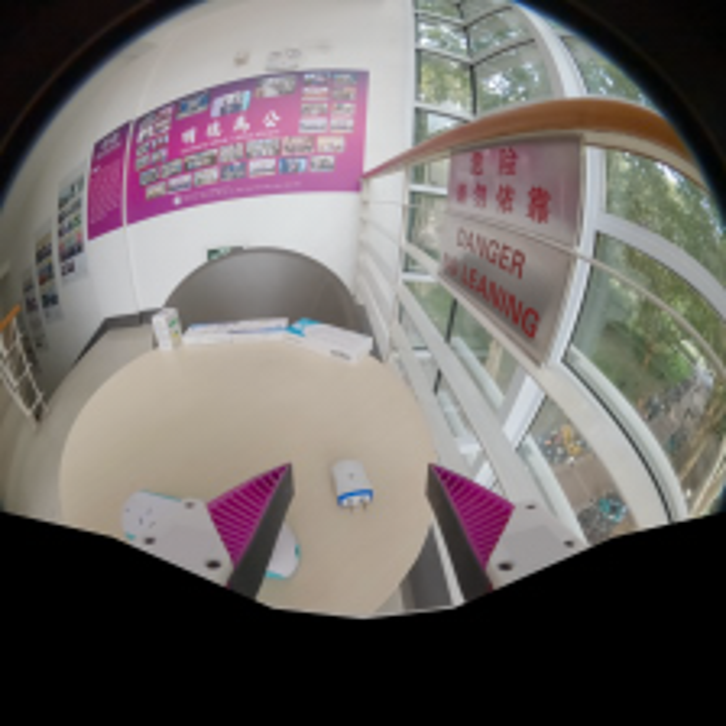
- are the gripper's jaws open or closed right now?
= the jaws are open with a gap between them.
- From the charger near (351, 484), how far is the spot at pixel (170, 218) (meters)? Round it. Leave out the unit.
= 2.6
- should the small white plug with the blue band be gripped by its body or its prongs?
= body
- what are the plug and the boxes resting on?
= a round, pale table
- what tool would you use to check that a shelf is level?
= a spirit level
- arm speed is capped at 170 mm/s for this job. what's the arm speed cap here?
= 170 mm/s
